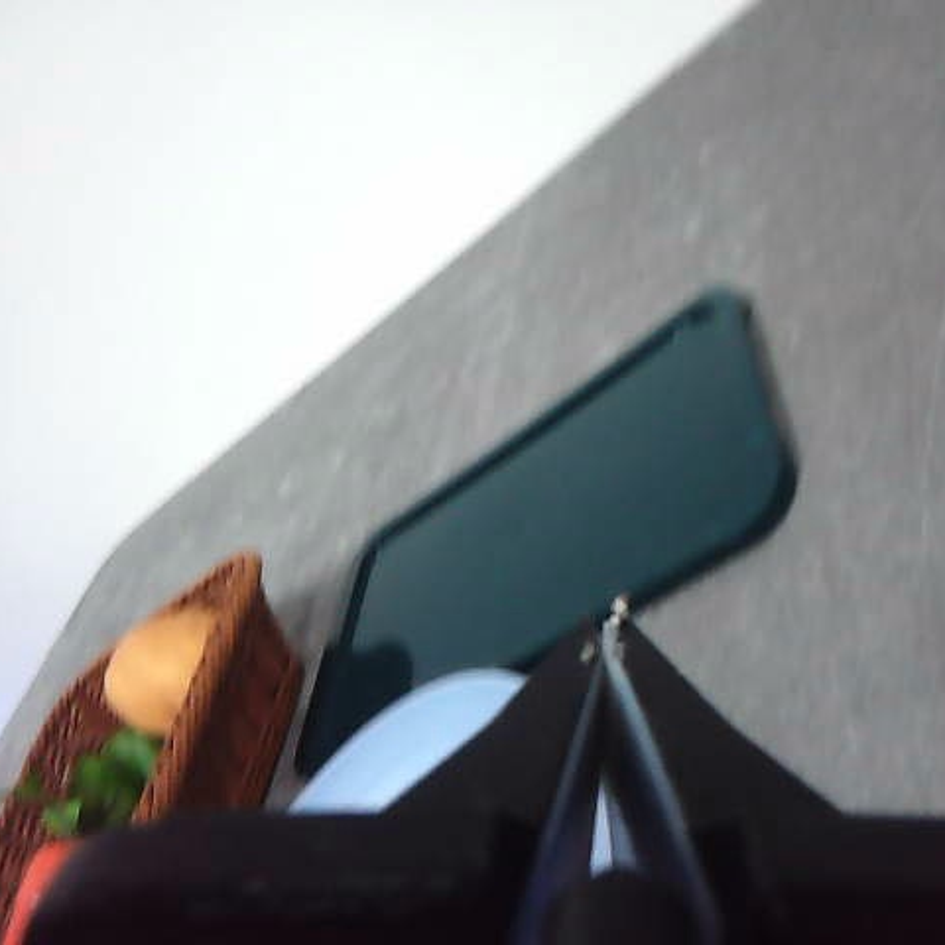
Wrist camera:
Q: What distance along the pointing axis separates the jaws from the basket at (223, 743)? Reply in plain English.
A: Looks like 223 mm.
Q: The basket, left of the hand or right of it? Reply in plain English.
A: Left, as far as I can tell.
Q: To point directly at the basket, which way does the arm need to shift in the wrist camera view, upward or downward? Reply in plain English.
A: The gripper should go down.
